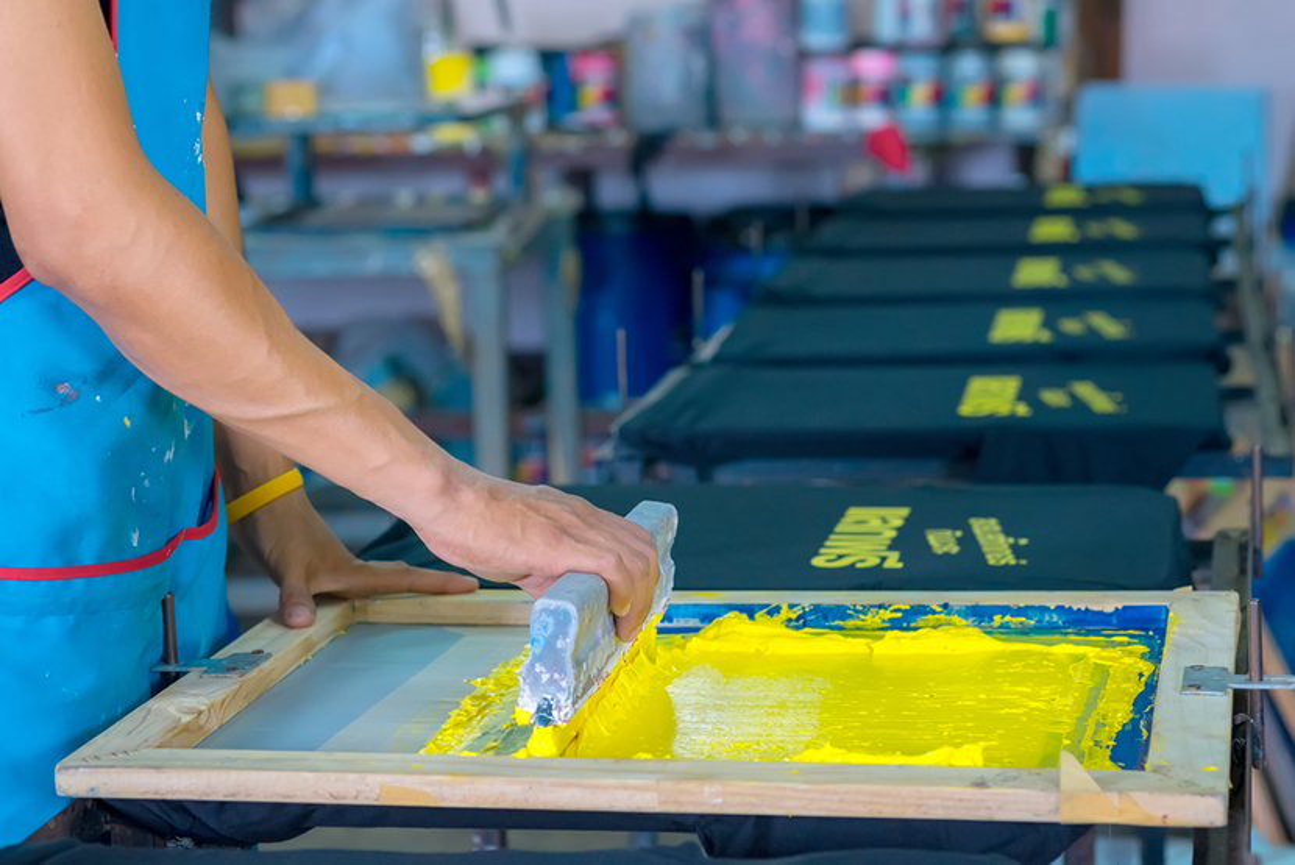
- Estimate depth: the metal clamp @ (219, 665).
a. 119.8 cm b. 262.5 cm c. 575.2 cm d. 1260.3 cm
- a
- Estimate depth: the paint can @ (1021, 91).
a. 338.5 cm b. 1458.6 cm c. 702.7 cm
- a
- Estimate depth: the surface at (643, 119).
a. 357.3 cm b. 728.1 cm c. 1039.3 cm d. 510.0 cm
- a
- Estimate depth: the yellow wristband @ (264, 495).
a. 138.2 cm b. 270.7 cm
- a
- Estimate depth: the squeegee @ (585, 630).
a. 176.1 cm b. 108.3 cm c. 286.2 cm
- b
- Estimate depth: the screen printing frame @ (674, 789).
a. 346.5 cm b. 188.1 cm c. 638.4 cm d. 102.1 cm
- d
